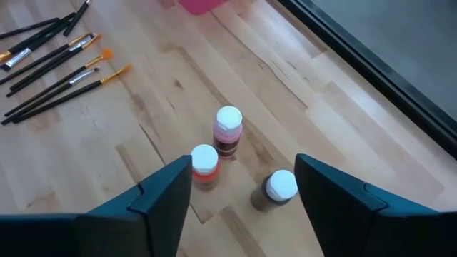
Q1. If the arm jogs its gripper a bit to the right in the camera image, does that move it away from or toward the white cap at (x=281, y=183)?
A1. toward

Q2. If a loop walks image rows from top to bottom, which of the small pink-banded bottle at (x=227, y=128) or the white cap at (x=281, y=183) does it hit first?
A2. the small pink-banded bottle

